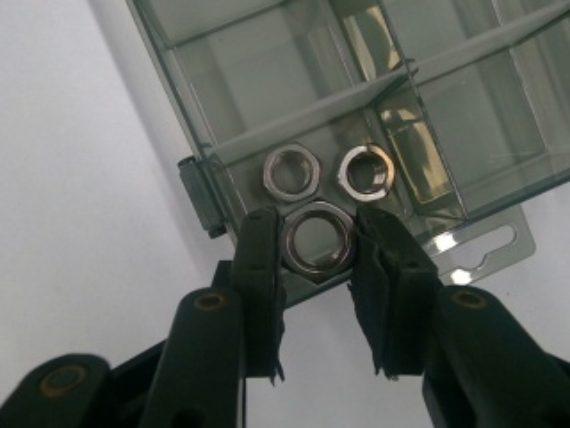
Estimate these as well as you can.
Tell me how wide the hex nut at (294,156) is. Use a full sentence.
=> A gripper closing on the hex nut at (294,156) needs an opening of about 0.020 meters.
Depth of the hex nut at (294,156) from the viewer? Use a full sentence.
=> The hex nut at (294,156) has a depth from the camera of 0.139 meters.
